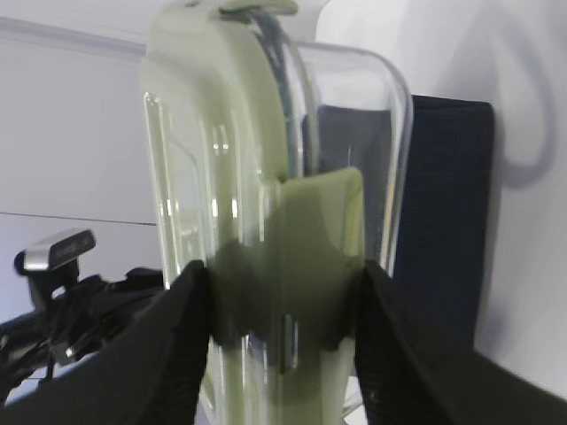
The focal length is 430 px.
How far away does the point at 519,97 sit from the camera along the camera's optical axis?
0.33 metres

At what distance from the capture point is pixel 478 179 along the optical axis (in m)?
0.33

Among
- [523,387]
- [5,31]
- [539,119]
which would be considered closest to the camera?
[523,387]

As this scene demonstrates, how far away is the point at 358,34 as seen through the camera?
624 mm

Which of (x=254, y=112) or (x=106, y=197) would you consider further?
(x=106, y=197)

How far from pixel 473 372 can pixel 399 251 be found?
0.23 meters

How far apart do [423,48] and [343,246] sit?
0.43 metres

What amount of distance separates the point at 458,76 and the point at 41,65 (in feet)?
2.62

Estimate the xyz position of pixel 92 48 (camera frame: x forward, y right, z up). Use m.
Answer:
(0.871, -0.383, 0.294)

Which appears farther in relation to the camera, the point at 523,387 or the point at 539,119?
the point at 539,119

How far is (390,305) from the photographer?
0.302 ft

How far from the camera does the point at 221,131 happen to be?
85mm

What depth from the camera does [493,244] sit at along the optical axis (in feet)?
1.12

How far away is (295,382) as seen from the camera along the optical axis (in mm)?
95

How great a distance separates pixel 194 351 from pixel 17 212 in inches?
39.47

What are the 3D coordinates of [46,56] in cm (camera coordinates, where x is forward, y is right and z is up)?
(85.6, -46.6, 27.3)

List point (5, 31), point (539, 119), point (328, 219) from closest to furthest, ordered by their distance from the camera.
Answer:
1. point (328, 219)
2. point (539, 119)
3. point (5, 31)

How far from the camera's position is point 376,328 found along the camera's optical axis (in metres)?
0.09

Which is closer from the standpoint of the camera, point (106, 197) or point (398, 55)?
point (398, 55)

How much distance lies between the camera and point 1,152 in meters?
0.89

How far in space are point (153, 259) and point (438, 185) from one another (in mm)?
853

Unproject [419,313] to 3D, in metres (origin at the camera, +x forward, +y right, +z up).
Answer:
(0.090, 0.028, -0.024)

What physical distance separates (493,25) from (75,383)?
15.73 inches
